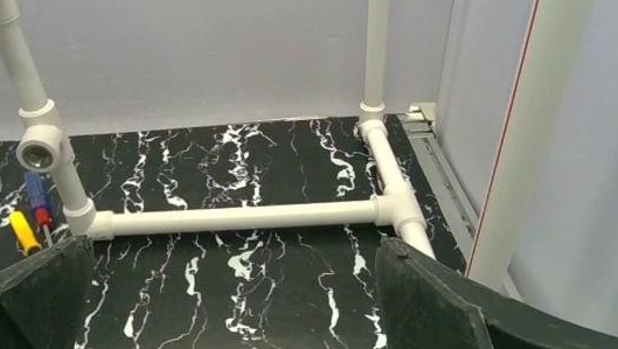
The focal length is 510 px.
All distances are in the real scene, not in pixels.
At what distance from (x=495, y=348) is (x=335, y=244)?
48.9cm

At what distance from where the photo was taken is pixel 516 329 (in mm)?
80

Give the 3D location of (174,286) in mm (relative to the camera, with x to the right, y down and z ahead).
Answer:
(-140, 117, 513)

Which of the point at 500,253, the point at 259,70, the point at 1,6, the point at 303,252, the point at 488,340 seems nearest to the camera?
the point at 488,340

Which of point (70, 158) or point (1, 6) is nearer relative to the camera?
point (1, 6)

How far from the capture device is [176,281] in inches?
20.45

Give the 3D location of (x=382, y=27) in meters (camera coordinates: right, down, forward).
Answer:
(0.088, -0.180, 0.639)

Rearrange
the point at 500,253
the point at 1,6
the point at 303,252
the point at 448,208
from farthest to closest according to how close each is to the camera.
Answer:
the point at 448,208 → the point at 303,252 → the point at 1,6 → the point at 500,253

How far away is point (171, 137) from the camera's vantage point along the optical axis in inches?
29.29

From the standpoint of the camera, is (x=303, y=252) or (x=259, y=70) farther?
(x=259, y=70)

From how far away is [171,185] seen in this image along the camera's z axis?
25.62 inches

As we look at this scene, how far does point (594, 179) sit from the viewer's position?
16.65 inches

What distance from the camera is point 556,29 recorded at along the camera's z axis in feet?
0.806

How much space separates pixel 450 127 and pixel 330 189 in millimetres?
209

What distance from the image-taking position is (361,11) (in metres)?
0.725

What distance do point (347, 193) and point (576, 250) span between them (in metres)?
0.262

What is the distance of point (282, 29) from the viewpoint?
0.724 m

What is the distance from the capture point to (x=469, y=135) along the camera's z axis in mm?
667

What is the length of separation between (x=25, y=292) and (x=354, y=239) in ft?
1.596

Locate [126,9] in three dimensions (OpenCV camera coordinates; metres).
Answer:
(-0.252, -0.228, 0.681)

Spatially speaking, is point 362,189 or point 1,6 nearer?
point 1,6

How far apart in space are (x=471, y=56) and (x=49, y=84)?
0.592 m
